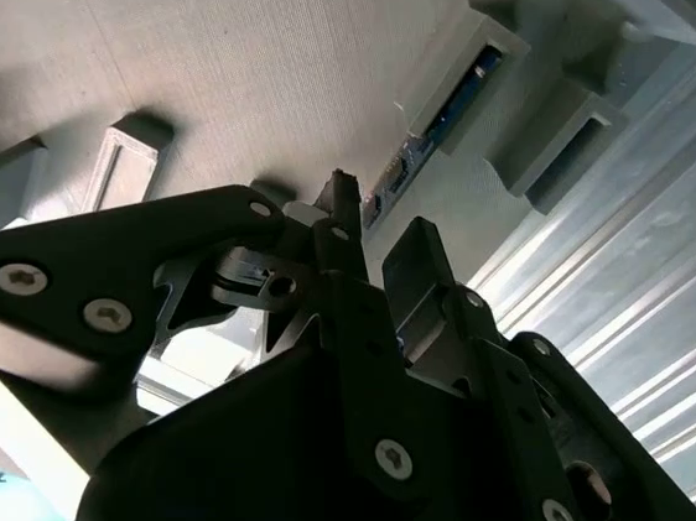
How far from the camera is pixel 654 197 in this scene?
175 millimetres

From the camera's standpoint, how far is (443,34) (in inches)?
5.68

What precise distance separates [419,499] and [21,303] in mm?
60

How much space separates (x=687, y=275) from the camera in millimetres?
191

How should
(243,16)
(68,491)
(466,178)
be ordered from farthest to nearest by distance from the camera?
(466,178), (243,16), (68,491)

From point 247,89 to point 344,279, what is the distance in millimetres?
87

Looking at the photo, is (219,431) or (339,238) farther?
(339,238)

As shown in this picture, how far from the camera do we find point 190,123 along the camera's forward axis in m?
0.163

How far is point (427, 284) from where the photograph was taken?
134mm

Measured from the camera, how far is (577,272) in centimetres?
19.3

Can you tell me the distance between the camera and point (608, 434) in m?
0.102

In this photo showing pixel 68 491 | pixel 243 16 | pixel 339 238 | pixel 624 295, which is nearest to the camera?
pixel 68 491

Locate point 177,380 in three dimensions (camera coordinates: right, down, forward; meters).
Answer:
(-0.083, 0.059, 0.239)

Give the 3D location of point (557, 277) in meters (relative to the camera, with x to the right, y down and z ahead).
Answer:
(0.083, 0.007, 0.195)

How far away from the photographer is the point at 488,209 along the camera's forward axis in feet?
0.576

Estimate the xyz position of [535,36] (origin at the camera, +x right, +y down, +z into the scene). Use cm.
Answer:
(5.6, -6.7, 14.5)

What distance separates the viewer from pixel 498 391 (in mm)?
91

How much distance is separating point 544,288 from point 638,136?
0.066 metres

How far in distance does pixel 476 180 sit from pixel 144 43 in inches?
4.58

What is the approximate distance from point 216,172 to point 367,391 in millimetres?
119

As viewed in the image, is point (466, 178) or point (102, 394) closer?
point (102, 394)

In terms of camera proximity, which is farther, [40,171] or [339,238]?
[40,171]

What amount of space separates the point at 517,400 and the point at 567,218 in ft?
0.363
